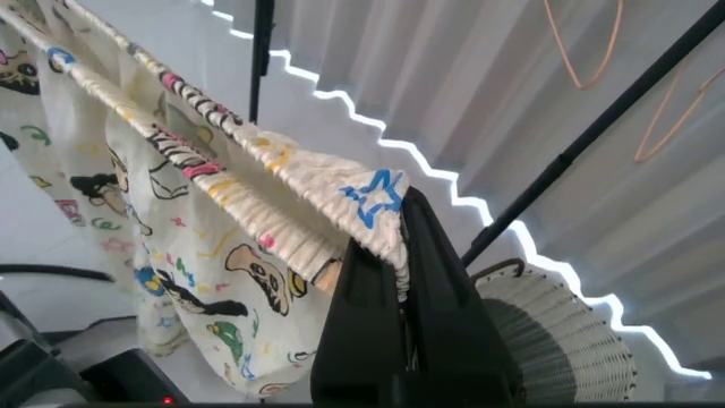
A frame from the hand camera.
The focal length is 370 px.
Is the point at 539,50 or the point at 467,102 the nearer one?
point at 539,50
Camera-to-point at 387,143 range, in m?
1.58
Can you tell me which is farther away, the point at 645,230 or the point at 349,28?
point at 349,28
